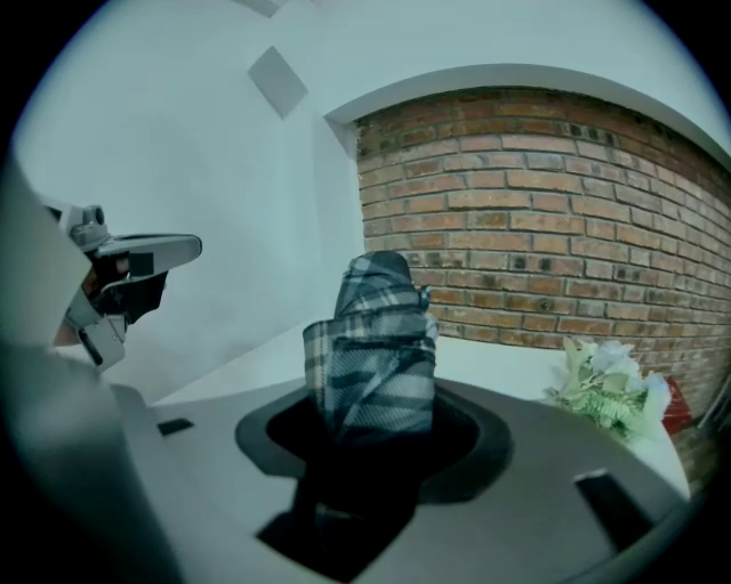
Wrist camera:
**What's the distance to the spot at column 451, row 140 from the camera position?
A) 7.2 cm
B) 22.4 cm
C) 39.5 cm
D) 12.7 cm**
C)

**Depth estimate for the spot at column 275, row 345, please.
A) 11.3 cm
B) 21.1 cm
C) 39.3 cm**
C)

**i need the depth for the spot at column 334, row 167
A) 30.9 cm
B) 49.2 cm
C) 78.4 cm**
B)

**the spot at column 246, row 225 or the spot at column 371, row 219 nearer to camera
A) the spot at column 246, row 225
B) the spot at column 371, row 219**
A)

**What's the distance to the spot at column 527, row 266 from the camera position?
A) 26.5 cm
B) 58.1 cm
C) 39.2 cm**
C)

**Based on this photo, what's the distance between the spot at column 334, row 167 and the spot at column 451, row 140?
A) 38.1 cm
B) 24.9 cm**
A)

